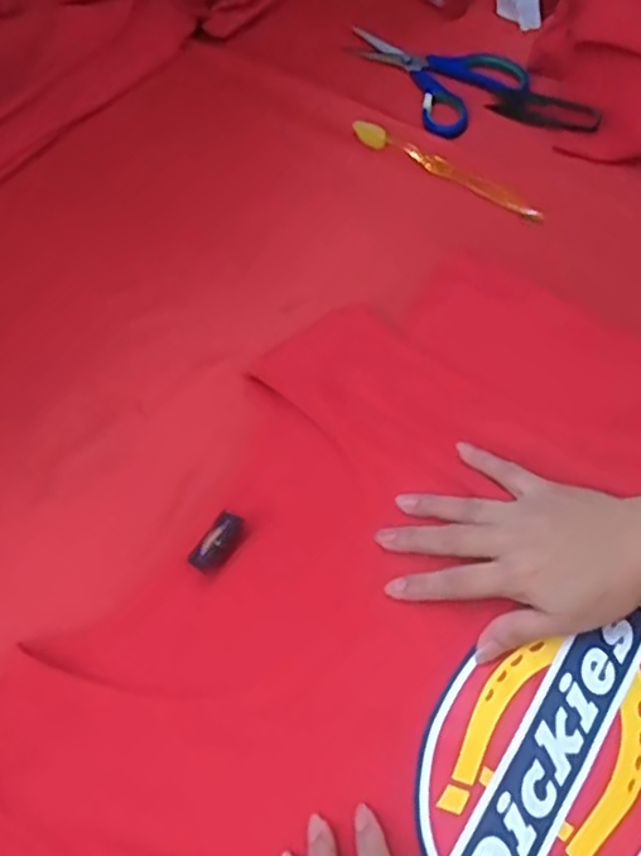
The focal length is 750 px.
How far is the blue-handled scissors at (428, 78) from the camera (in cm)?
66.3
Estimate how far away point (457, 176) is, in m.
0.60
